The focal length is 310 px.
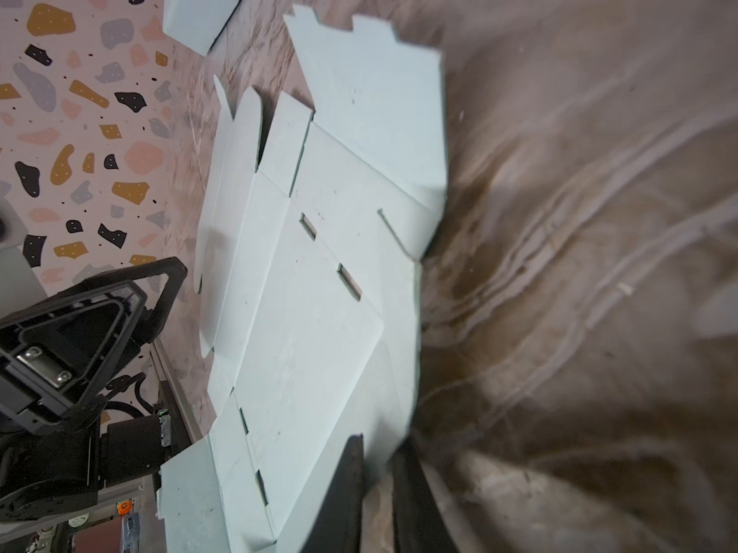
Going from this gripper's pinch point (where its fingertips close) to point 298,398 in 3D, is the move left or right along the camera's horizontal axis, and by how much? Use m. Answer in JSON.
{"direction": "left", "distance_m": 0.035}

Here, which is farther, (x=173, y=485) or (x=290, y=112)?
(x=173, y=485)

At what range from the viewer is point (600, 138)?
2.56 inches

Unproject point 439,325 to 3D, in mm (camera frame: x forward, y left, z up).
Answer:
(97, -22, -14)

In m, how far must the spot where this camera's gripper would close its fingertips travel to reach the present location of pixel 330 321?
0.052

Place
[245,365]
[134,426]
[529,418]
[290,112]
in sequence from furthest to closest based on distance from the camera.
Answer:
[134,426] → [245,365] → [290,112] → [529,418]

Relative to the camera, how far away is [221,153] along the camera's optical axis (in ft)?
0.931

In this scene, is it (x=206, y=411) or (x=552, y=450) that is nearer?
(x=552, y=450)

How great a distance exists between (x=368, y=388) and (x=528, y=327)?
0.062 metres

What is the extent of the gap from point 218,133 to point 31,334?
0.648 ft

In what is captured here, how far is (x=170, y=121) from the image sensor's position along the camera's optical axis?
1.765 ft

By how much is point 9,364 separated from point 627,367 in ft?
0.965

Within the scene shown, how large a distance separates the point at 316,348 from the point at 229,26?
0.309m

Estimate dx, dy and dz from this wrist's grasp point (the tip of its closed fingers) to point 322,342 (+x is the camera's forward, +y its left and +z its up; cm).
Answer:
(4.1, 2.2, 2.3)

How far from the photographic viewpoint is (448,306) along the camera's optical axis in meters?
0.094

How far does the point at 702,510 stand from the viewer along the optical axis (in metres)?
0.052

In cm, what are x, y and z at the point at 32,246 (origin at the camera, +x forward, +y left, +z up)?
(52.9, 55.4, 4.7)

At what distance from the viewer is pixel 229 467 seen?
217mm

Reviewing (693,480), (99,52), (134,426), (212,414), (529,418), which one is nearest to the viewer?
(693,480)

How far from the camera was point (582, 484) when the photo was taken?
66 millimetres

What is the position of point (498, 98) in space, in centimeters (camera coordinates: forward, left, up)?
(8.3, -3.5, 4.5)

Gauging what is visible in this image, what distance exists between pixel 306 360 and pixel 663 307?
0.414 ft

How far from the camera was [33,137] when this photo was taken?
514 millimetres

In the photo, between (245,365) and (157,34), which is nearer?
(245,365)

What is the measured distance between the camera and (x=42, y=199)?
1.736 ft

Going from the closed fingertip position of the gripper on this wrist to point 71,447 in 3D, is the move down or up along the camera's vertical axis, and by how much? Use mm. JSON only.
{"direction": "down", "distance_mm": 110}
